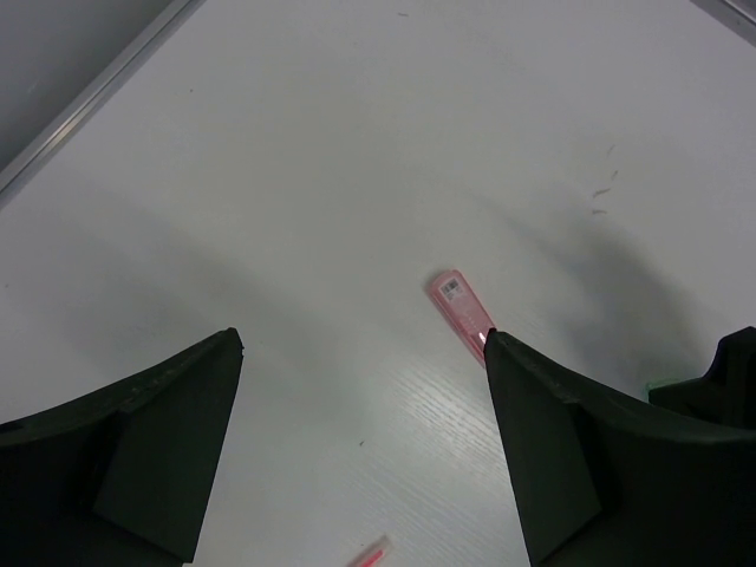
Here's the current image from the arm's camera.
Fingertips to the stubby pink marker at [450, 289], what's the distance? Close to 0.197 metres.
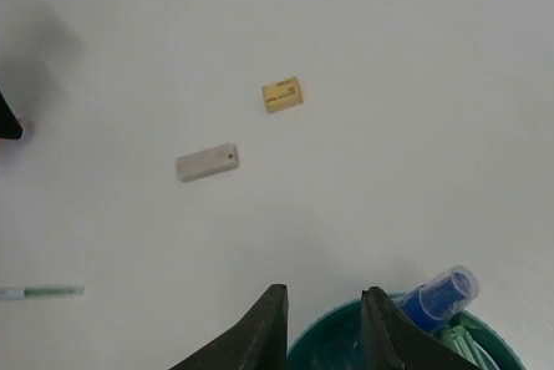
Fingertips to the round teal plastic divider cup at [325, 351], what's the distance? Close to 0.161 metres.
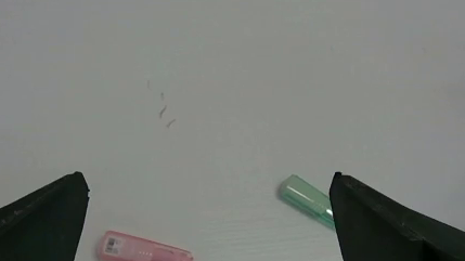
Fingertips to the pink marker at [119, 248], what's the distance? Close to 0.258 metres.
